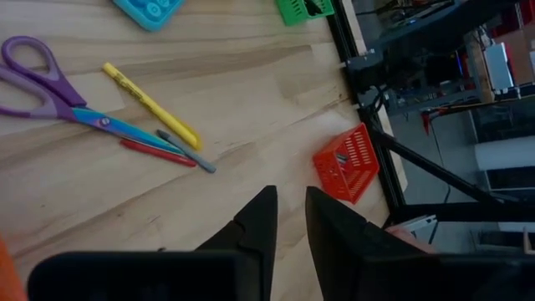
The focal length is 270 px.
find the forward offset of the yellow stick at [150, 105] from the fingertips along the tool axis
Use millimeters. 209 millimetres
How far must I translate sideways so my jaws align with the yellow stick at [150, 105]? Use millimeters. left: 145 millimetres
